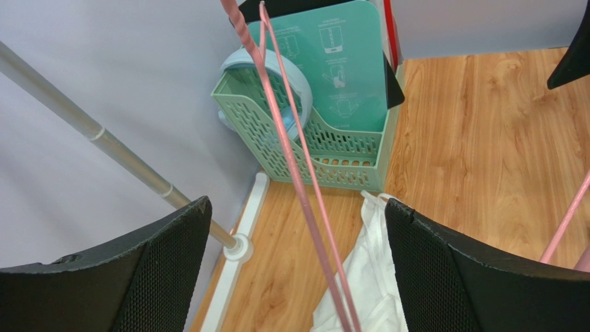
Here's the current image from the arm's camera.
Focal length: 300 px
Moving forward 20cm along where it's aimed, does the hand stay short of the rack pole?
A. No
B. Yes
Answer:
A
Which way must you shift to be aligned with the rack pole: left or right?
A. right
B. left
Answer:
B
